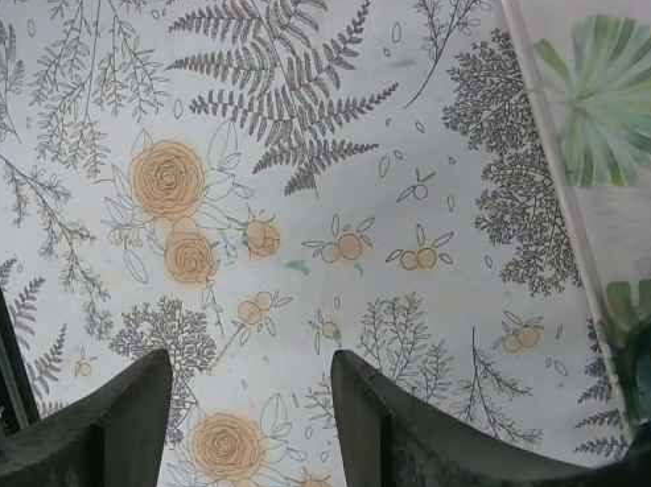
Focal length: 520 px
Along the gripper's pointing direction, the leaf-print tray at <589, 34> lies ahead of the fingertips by 142 mm.
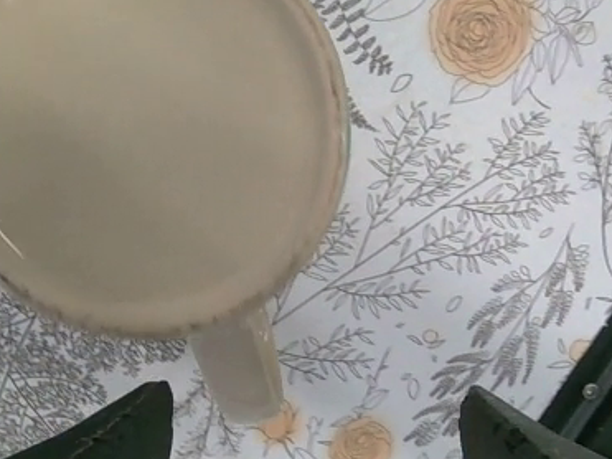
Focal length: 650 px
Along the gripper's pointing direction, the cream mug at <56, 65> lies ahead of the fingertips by 17 mm.
